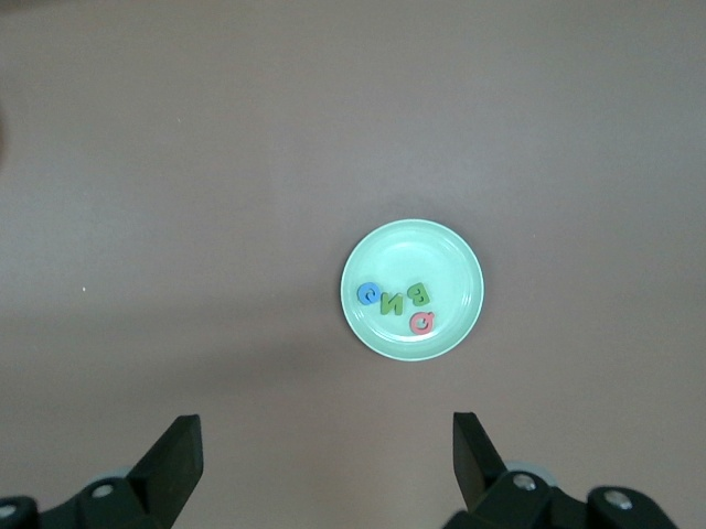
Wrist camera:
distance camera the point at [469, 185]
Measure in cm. Approximately 60 cm
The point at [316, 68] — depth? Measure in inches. Approximately 23 in
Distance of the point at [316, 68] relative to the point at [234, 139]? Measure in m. Approximately 0.15 m
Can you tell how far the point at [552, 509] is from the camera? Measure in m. Approximately 0.10 m
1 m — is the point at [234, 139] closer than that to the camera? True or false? True
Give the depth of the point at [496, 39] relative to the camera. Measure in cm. Approximately 58 cm
